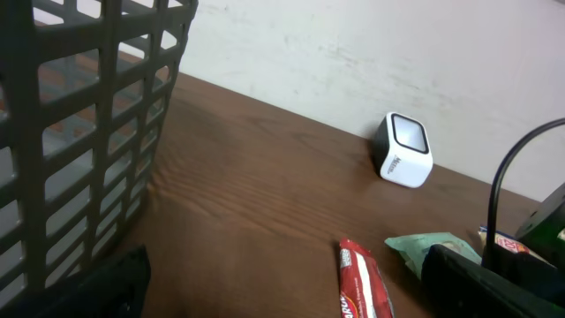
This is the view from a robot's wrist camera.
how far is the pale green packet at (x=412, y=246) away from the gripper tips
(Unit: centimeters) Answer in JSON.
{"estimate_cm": 31.7}
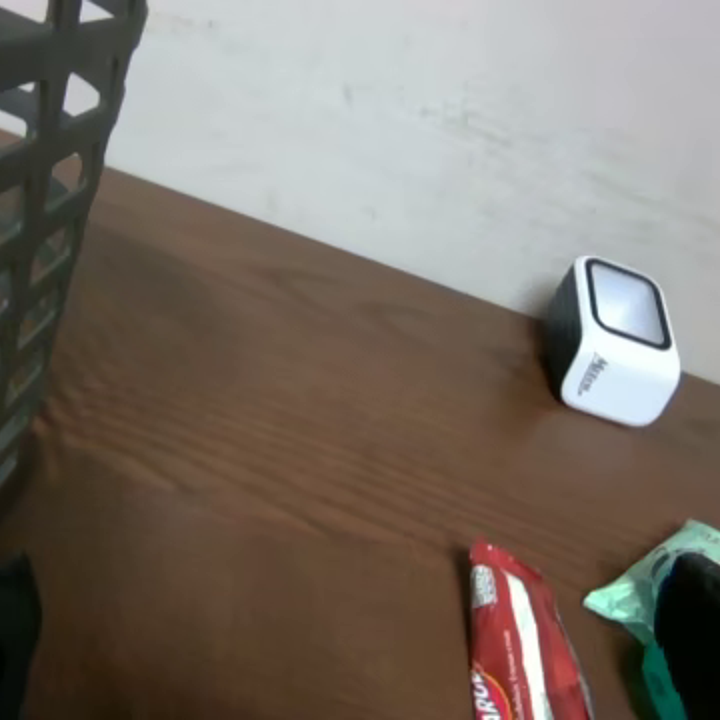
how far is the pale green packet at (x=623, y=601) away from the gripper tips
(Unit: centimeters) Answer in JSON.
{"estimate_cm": 30.0}
